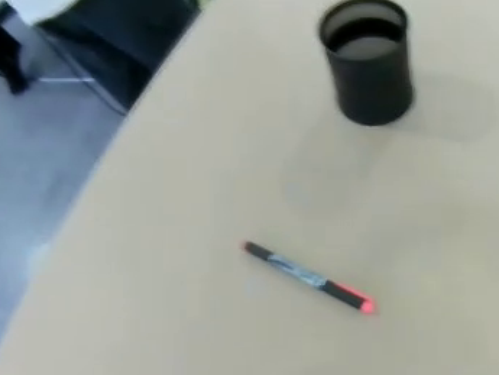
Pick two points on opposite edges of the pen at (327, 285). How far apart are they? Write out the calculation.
Real span ≈ 13.6 cm
Edges: (244, 243), (373, 308)
Span in pixels = √((373 - 244)² + (308 - 243)²) = 144 px
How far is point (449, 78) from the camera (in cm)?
51.6
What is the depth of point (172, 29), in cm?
116.7
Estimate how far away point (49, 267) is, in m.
0.54
